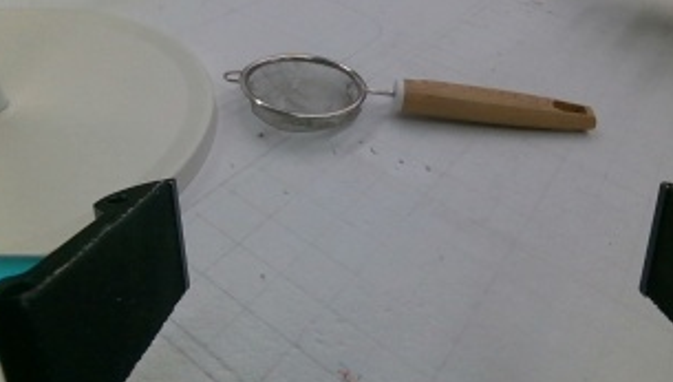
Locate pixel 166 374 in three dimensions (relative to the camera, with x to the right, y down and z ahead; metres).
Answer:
(-0.056, 0.061, 0.164)

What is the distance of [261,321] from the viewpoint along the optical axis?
0.593 ft

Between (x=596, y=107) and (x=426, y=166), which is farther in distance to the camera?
(x=596, y=107)

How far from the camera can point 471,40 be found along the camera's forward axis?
1.190ft

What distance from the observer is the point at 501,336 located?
18.4 centimetres

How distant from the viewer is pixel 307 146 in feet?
0.834

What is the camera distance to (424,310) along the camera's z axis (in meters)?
0.190

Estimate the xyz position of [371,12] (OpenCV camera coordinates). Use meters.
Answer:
(0.029, -0.144, 0.380)

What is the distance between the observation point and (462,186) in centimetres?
24.4

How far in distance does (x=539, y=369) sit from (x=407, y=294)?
56mm

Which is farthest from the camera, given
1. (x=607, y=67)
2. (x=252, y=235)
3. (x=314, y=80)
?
(x=607, y=67)

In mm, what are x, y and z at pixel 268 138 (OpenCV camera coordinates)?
(-36, -28, 256)

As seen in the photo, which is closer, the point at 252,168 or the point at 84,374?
the point at 84,374

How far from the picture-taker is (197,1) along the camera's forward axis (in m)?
0.363

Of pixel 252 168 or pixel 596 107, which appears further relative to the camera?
pixel 596 107

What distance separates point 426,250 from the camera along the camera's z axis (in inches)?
8.31

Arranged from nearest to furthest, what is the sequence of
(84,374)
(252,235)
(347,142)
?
(84,374) < (252,235) < (347,142)

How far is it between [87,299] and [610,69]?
39.4 centimetres

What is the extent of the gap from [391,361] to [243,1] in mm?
302

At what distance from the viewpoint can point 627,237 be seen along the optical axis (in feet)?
0.748

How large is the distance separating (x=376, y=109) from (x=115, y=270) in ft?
0.749

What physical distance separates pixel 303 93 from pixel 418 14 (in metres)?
0.158
